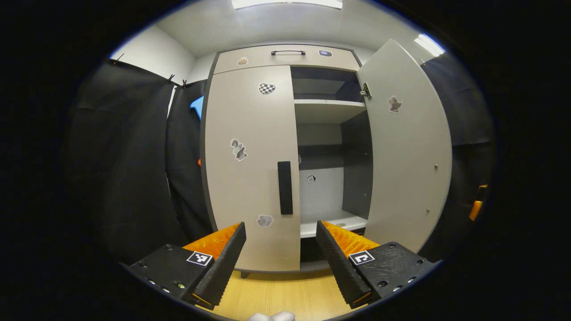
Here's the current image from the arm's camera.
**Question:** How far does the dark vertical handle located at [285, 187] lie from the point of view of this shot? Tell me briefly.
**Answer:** The depth is 334 millimetres.

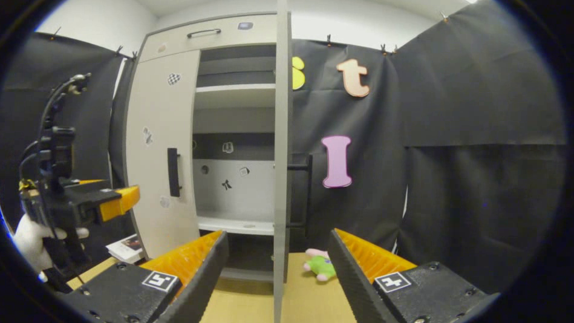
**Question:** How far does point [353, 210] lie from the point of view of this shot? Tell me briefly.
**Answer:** The depth is 1058 millimetres.

